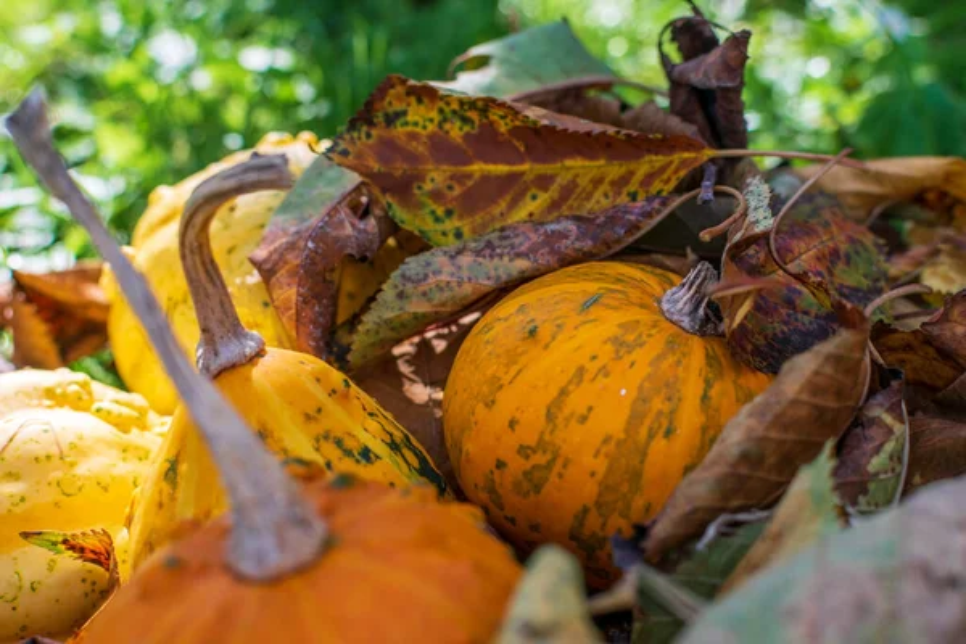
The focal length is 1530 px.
The distance from the withered leaf at (496,160) to the small bumpy gourd at (260,392) is 0.103m.
Point (941,261) is at a depth of 0.482m.
Between the orange pumpkin at (588,404) and point (639,208), the distance is 0.078m.
From where the picture was taken, the small bumpy gourd at (260,392) is about 0.365m away.
The camera's distance to the withered leaf at (496,160) is greater than its distance to the orange pumpkin at (588,404) by 0.060m.
distance from point (654,177) to point (944,543) is roughly 0.174m
